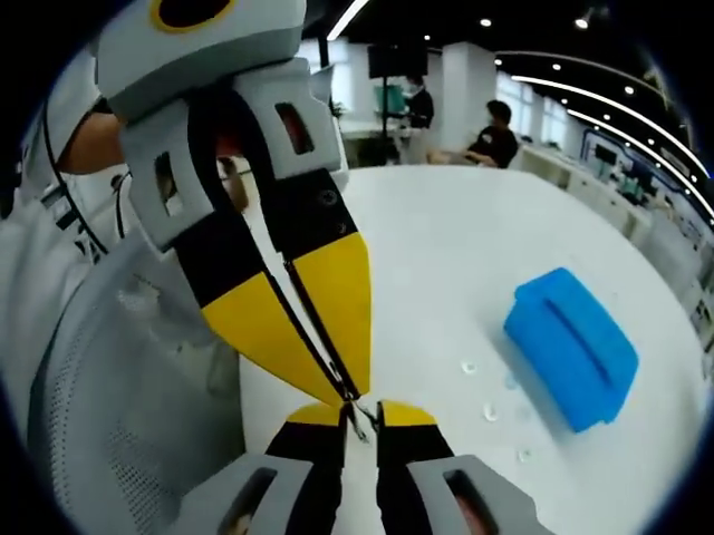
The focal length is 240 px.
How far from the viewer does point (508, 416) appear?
157 mm

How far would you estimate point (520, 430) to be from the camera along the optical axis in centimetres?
14.3

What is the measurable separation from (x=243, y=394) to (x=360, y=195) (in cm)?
45.5

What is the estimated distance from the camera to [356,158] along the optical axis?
2.33 metres

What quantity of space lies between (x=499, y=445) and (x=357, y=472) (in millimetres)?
120

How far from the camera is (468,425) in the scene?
0.518 ft

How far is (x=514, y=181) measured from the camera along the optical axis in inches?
26.37

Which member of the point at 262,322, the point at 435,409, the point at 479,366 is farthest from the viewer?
the point at 479,366

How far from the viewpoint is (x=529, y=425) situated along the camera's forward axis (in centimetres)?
14.5

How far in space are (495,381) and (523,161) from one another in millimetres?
3261

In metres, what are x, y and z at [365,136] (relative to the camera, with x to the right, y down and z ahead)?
(0.040, -1.254, 1.745)

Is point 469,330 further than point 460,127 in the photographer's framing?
No

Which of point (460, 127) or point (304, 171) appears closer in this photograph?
point (304, 171)

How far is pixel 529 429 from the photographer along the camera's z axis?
0.14 metres

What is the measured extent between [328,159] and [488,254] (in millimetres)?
339

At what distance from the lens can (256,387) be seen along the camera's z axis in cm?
19.0

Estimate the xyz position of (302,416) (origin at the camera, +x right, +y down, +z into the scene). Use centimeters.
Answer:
(-2.3, 5.3, 8.1)
